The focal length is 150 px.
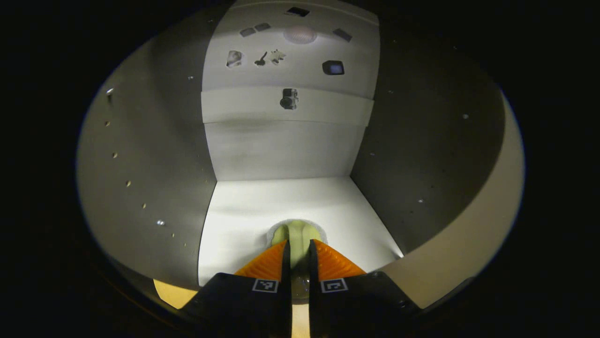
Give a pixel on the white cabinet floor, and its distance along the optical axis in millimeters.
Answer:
(243, 220), 252 millimeters

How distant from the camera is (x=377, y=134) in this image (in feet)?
0.961

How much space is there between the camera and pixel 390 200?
10.06 inches

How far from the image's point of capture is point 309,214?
0.925ft

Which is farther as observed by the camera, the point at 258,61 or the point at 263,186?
the point at 263,186

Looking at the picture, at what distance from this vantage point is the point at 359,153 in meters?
0.368

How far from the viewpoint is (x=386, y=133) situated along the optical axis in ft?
0.857

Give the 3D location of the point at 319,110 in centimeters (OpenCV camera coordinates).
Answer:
(4.4, -14.3, 28.5)

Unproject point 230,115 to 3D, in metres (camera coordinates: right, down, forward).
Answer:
(-0.134, -0.125, 0.256)

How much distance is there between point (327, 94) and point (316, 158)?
6.89 inches

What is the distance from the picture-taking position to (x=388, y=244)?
22.1 centimetres

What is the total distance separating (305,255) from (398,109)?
30.4 centimetres

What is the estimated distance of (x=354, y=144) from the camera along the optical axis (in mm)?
358

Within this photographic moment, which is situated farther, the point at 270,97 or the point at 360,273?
the point at 270,97

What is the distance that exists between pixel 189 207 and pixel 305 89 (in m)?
0.312

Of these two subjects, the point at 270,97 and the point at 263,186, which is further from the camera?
the point at 263,186

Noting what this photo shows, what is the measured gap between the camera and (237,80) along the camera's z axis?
215 mm

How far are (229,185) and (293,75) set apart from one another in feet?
1.009
